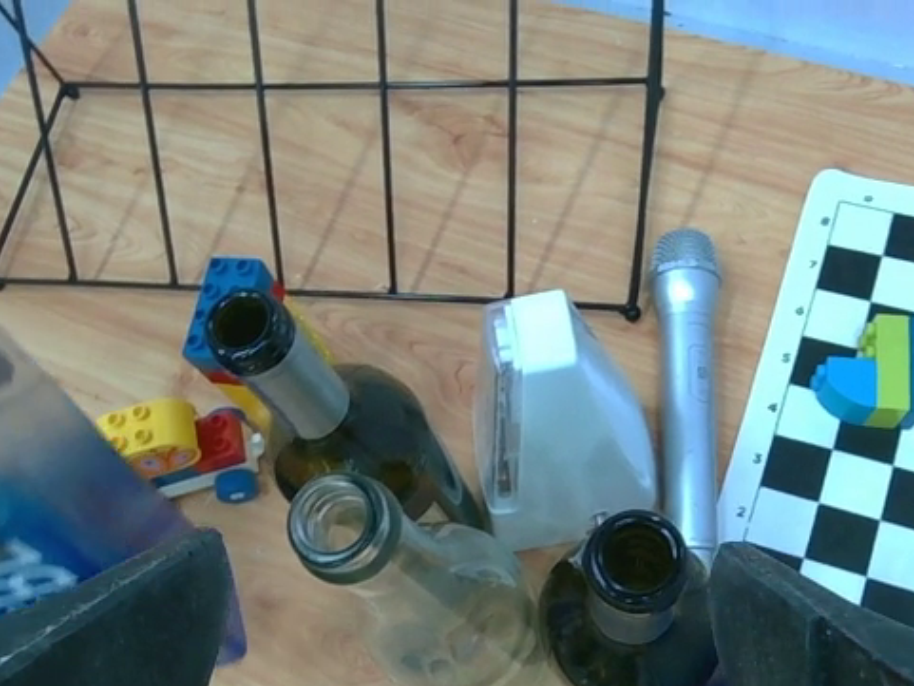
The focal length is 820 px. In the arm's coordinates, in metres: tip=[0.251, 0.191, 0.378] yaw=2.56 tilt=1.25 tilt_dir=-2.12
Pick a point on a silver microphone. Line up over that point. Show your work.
Silver microphone: at (686, 257)
Spot straight below the gripper: (545, 669)
Offset right in the image ≈ 0.089 m
Offset up in the image ≈ 0.270 m
Image right, in the arm's axes = (cos(yaw), sin(yaw)) = (cos(2.56), sin(2.56)) = (-0.836, 0.549)
Image up, in the arm's axes = (-sin(yaw), cos(yaw)) = (-0.549, -0.836)
Move = offset right * image right + offset up * image up = 0.089 * (-0.836, 0.549) + 0.270 * (-0.549, -0.836) = (-0.223, -0.177) m
Target = tip + move = (0.251, 0.191) + (-0.223, -0.177) = (0.028, 0.014) m
Length of the move = sqrt((-0.223)^2 + (-0.177)^2) = 0.285 m
Lined up before the move (within 0.02 m)? 0.285 >= 0.02, so no
